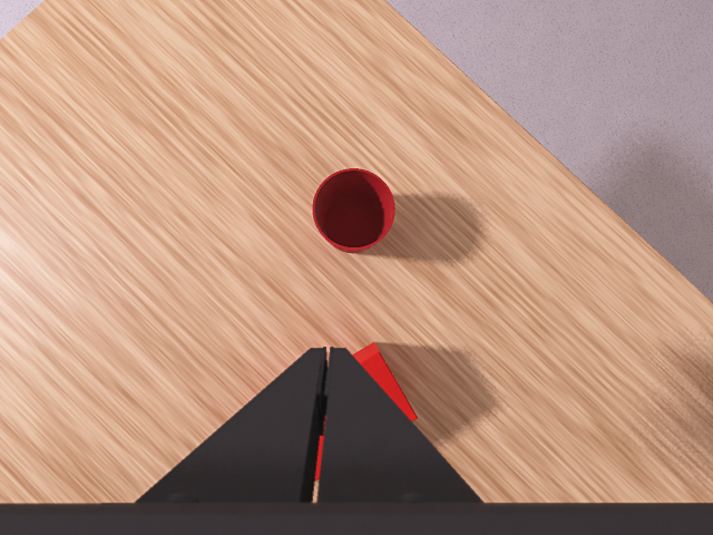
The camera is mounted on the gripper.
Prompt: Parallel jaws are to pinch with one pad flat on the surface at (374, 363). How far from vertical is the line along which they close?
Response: 1°

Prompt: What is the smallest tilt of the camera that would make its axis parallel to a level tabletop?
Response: 86°

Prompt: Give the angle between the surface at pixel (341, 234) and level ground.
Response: 0°

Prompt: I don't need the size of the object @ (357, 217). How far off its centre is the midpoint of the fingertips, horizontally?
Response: 7.2 cm

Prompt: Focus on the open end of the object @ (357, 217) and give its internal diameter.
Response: 4.6 cm

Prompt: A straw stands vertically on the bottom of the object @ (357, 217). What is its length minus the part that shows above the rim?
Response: 4.4 cm

